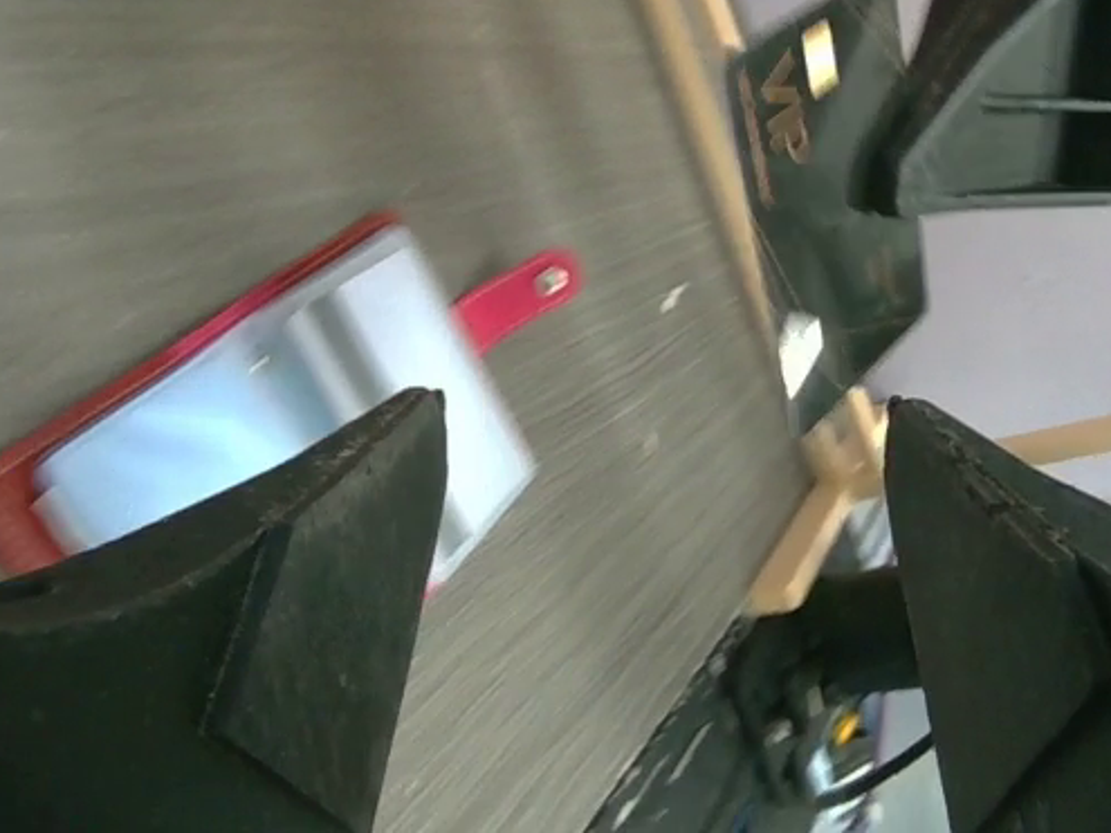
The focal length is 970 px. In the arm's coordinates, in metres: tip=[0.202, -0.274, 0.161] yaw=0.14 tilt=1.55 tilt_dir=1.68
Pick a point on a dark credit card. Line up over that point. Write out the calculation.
Dark credit card: at (815, 75)
Spot straight below the gripper: (93, 597)
Gap right in the image ~ 0.003 m
Gap up in the image ~ 0.064 m
Image right, in the arm's axes = (cos(yaw), sin(yaw)) = (cos(0.14), sin(0.14)) = (0.990, 0.140)
Image up, in the arm's axes = (-sin(yaw), cos(yaw)) = (-0.140, 0.990)
Move = gap right * image right + gap up * image up = 0.003 * (0.990, 0.140) + 0.064 * (-0.140, 0.990) = (-0.006, 0.064) m
New position = tip + move = (0.202, -0.274) + (-0.006, 0.064) = (0.196, -0.210) m
Length of the move = sqrt((-0.006)**2 + 0.064**2) = 0.064 m
Lined up before moving (within 0.02 m)? 0.064 >= 0.02, so no
